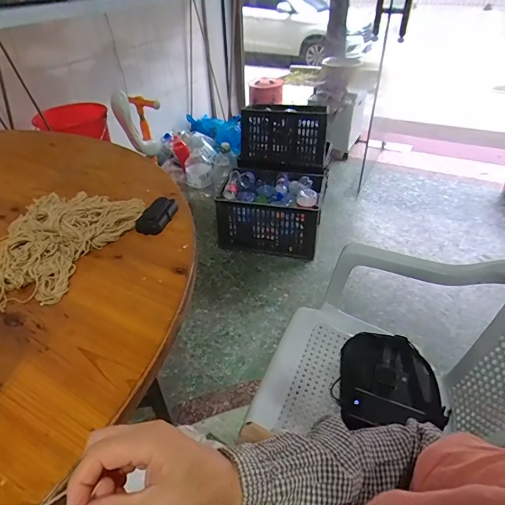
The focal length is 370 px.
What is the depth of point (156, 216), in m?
0.714
